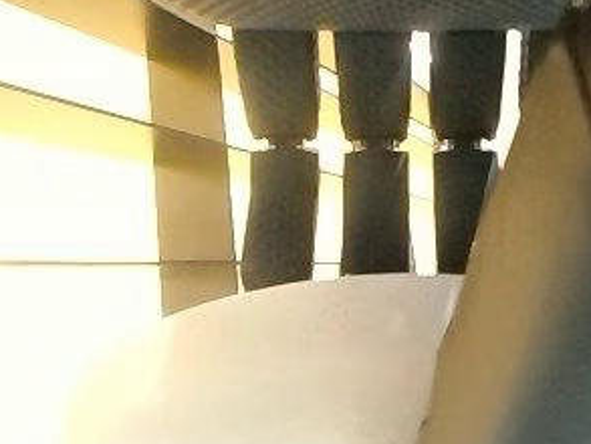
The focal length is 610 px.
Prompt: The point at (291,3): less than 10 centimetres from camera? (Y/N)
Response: Y

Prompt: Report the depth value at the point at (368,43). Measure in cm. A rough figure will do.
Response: Somewhere near 12 centimetres.

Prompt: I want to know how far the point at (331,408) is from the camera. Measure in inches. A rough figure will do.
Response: Its depth is about 4 inches.

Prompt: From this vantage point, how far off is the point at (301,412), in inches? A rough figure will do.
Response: Close to 4 inches.

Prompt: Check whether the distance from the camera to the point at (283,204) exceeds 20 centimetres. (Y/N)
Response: N

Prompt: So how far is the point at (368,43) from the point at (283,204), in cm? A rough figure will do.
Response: 4 centimetres or so.

